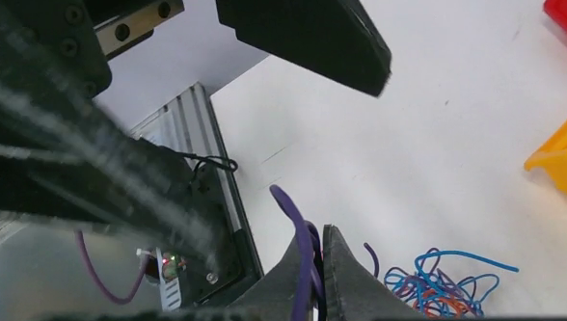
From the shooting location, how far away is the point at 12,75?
0.08 metres

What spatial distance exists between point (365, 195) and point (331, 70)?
12.35 inches

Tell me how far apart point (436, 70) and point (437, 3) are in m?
0.13

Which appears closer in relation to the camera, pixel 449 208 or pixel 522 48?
pixel 449 208

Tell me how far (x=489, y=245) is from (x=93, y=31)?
34.1 cm

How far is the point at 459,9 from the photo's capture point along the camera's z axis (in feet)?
1.76

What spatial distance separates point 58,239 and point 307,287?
0.72m

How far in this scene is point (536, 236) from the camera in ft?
1.09

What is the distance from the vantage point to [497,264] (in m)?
0.34

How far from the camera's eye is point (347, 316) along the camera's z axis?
0.07 m

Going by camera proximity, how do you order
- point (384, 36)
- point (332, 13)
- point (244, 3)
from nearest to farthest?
point (332, 13) < point (244, 3) < point (384, 36)

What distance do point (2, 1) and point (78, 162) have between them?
0.184 feet

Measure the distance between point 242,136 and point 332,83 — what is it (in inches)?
5.85

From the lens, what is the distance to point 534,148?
0.38m

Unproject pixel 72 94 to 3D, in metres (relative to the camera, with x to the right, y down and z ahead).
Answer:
(-0.041, -0.013, 0.086)

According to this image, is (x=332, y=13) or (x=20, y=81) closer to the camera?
(x=20, y=81)

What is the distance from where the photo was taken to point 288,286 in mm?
88

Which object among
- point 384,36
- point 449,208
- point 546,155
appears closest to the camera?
point 546,155

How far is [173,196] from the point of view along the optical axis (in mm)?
91

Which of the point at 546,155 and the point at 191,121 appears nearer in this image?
the point at 546,155

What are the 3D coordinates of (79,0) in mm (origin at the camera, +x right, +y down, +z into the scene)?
(-59, -47, 130)

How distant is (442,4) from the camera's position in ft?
1.84

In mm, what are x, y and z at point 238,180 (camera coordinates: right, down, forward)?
(-58, 28, 561)
